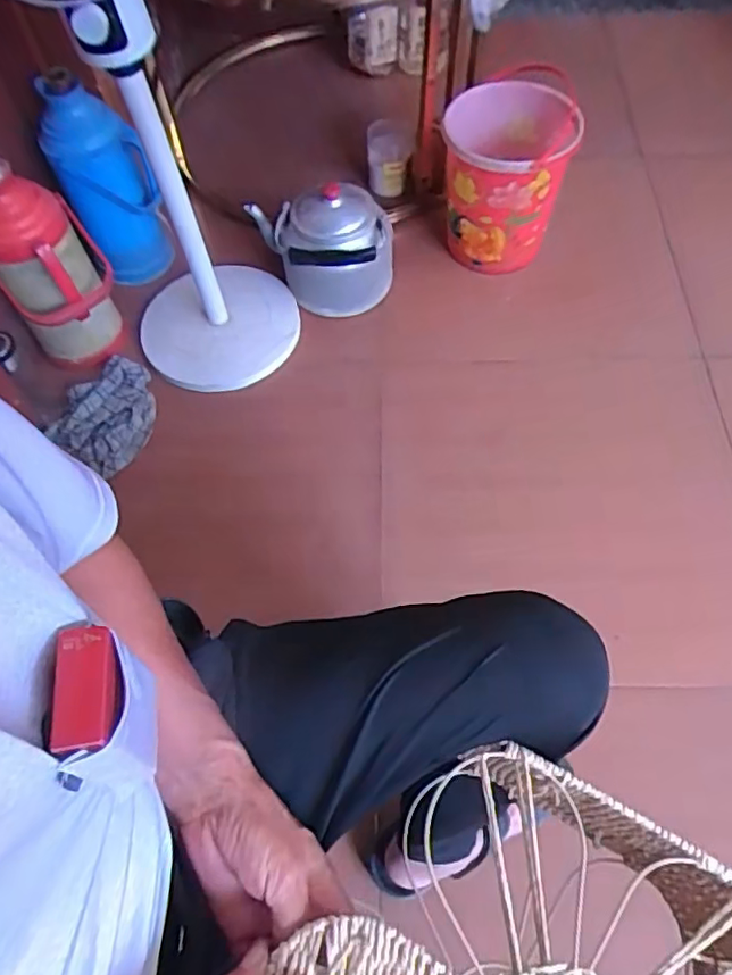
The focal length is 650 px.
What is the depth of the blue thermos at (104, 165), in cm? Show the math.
Edges: (52, 69), (157, 279)
Real size across the view ≈ 41.0 cm
Size in the image = √((157 − 52)² + (279 − 69)²) = 235 px
Distance = focal length × real size ÷ size in the image = 650 × 41.0 ÷ 235 = 113.4 cm
